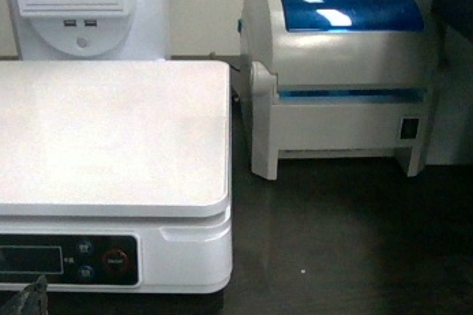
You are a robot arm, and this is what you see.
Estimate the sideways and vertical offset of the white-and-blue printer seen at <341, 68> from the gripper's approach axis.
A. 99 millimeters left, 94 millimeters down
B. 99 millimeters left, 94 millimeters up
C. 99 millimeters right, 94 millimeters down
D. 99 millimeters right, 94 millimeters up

C

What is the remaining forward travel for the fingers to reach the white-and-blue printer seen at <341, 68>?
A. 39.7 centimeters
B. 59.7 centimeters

A

